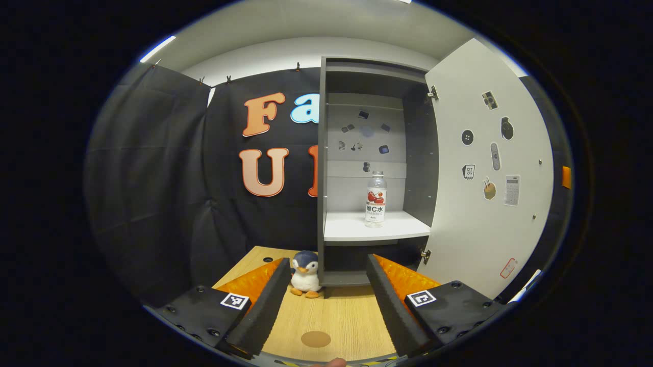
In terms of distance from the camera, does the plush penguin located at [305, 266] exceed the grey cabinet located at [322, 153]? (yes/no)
Yes.
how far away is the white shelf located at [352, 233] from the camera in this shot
Approximately 18.6 inches.
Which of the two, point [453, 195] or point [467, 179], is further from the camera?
Point [453, 195].
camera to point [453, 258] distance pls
Approximately 11.6 inches.
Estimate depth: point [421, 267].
Approximately 17.4 inches.
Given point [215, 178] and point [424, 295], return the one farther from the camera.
Point [215, 178].
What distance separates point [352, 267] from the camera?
Approximately 22.6 inches.
